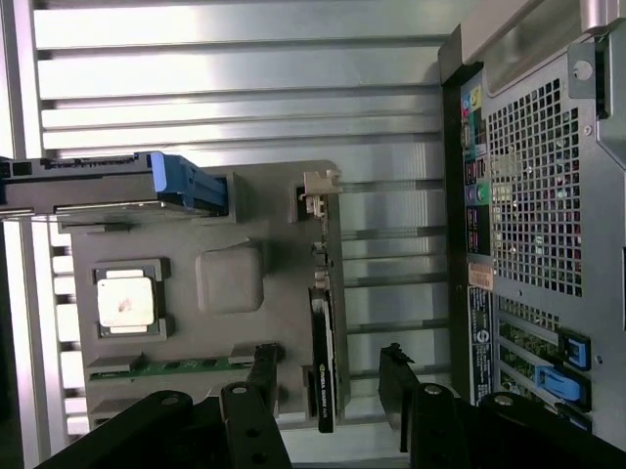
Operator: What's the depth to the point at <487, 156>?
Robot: 26.7 centimetres
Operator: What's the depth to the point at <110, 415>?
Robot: 29.2 centimetres
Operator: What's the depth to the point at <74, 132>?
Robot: 31.3 centimetres
